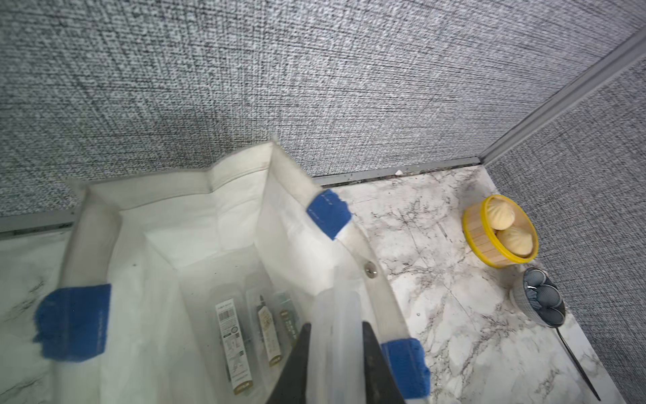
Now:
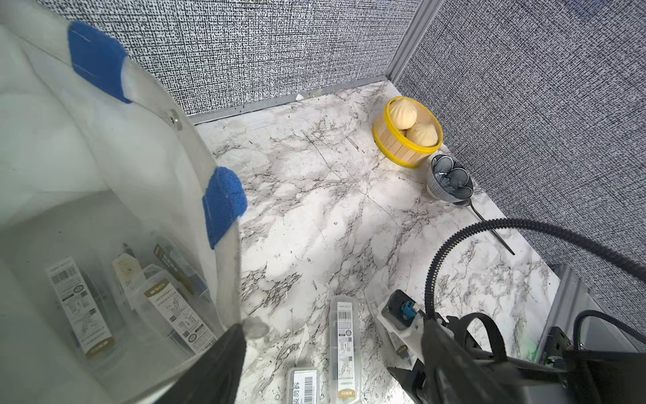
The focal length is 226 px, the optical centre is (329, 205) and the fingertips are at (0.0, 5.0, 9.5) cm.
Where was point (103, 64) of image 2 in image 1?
[333, 219]
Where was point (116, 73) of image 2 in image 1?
[338, 225]
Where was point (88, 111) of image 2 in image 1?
[293, 225]
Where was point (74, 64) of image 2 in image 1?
[309, 209]
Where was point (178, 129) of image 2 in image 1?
[370, 277]
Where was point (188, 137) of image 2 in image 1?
[379, 287]
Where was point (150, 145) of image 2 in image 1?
[327, 259]
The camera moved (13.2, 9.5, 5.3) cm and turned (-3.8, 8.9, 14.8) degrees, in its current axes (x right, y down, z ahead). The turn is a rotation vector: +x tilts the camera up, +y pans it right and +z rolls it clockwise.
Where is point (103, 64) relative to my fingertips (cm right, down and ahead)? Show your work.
Same point in image 1: (333, 219)
Lens distortion: small
Without the rotation = (333, 219) rotated by (3.8, -8.9, -14.8) degrees = (300, 207)
Shift in x = 300 - 103 = 197 px
Pixels from centre = 300 - 329 = -29 px
Depth = (focal length * move right - pixels from centre * move ahead) / shift = (226 * 13.2 - (-29) * 5.3) / 197 = (2983.2 - (-153.7)) / 197 = 3136.9 / 197 = 15.9 cm
Right of the camera: about -15.9 cm
Down from the camera: about -9.3 cm
From the fingertips = (right, down, depth) - fingertips = (-15.9, -9.3, 15.9) - (0.0, 5.0, 9.5) = (-15.9, -14.3, 6.4) cm
Between the fingers? no
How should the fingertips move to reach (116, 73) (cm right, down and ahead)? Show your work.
Same point in image 1: (338, 225)
Lens distortion: small
Without the rotation = (338, 225) rotated by (3.8, -8.9, -14.8) degrees = (306, 212)
Shift in x = 306 - 116 = 190 px
Pixels from centre = 306 - 329 = -23 px
Depth = (focal length * move right - pixels from centre * move ahead) / shift = (226 * 13.2 - (-23) * 5.3) / 190 = (2983.2 - (-121.9)) / 190 = 3105.1 / 190 = 16.3 cm
Right of the camera: about -15.4 cm
Down from the camera: about -8.9 cm
From the fingertips = (right, down, depth) - fingertips = (-15.4, -8.9, 16.3) - (0.0, 5.0, 9.5) = (-15.4, -13.9, 6.8) cm
Between the fingers? no
